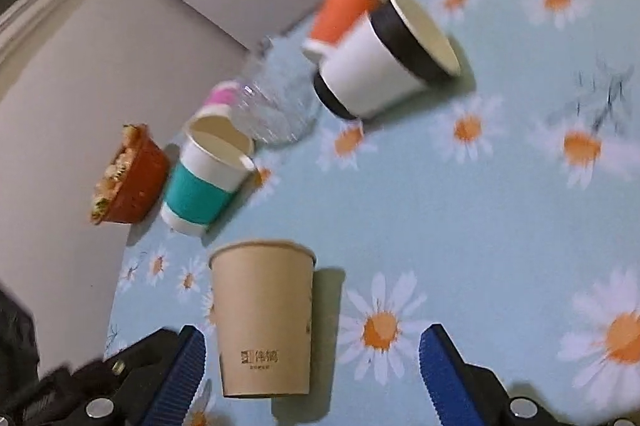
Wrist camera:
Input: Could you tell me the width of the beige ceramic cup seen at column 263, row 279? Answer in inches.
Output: 2.2 in
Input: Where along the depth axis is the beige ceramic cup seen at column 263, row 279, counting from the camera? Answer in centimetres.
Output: 20.5 cm
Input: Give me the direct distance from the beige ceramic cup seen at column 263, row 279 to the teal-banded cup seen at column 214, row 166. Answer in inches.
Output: 6.8 in
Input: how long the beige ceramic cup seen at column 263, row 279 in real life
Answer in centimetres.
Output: 8.6 cm
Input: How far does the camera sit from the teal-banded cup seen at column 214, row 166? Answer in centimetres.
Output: 34.1 cm
